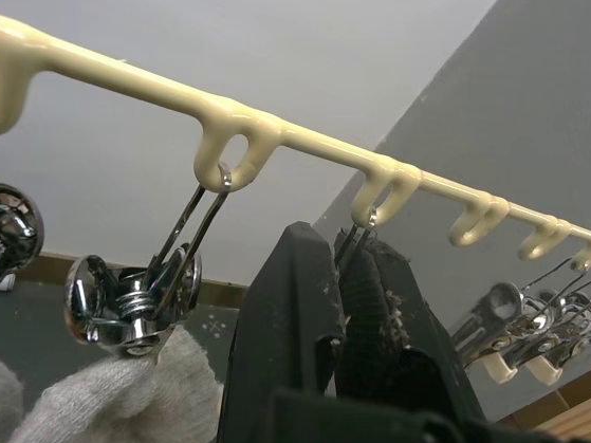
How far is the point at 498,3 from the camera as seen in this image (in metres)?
0.703

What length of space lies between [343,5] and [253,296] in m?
0.664

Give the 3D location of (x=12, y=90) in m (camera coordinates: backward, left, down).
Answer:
(-0.073, 0.051, -0.023)

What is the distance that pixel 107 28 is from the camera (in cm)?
55.4

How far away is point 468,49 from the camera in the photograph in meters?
0.753

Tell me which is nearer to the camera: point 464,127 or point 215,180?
point 215,180

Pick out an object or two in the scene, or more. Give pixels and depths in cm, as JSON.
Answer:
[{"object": "silver clip", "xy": [356, 243], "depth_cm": 9.4}]

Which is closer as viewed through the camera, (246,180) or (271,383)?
(271,383)

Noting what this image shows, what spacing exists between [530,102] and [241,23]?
477 mm

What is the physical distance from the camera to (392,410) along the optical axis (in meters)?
0.052

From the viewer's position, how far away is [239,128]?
88 millimetres

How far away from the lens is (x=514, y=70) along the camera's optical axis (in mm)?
698

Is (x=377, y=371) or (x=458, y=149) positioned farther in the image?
(x=458, y=149)

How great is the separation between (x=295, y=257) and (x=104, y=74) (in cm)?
4.8

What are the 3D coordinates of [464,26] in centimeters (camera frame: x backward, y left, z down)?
(-74.6, -30.6, -35.2)

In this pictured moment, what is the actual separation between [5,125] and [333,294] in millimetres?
71

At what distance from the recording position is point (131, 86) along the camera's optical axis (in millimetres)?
76

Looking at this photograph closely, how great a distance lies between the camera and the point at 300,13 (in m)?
0.627
